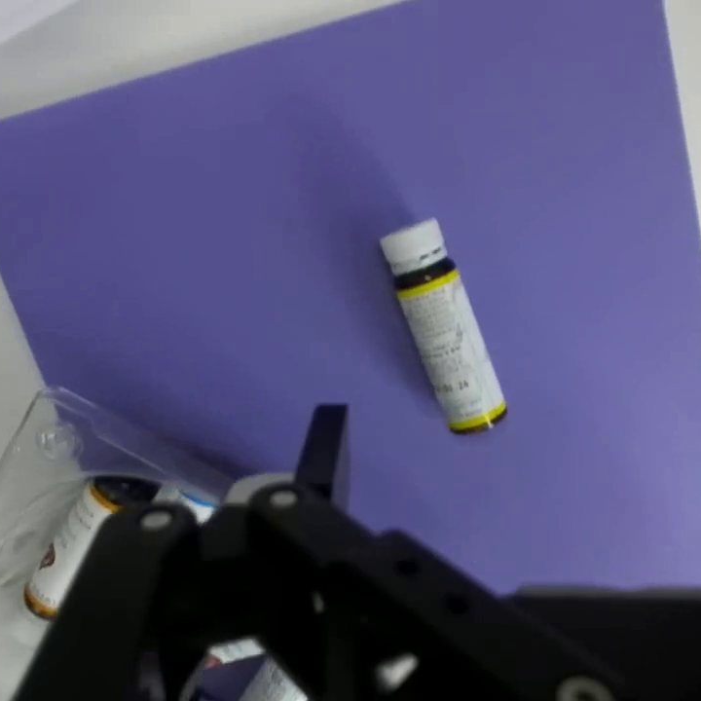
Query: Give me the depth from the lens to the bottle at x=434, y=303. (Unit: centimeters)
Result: around 25.0 centimeters
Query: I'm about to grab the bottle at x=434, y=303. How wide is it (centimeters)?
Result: around 2.3 centimeters
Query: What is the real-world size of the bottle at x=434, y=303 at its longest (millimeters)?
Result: around 78 millimeters
